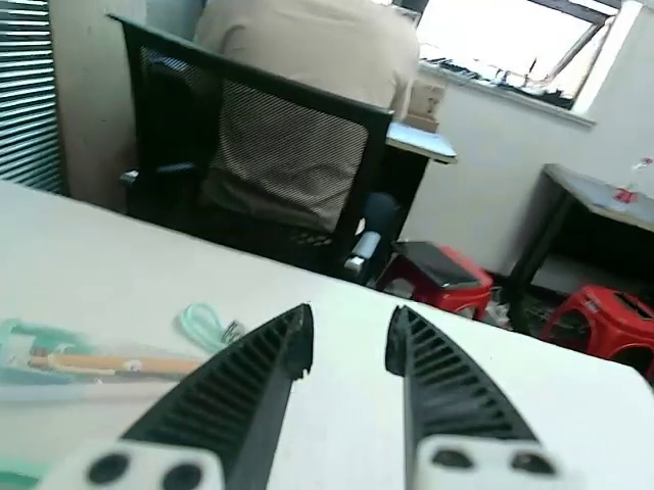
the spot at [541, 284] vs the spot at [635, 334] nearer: the spot at [635, 334]
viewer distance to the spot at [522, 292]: 2.28 metres
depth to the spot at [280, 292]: 0.54 metres
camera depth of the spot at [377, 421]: 0.42 metres
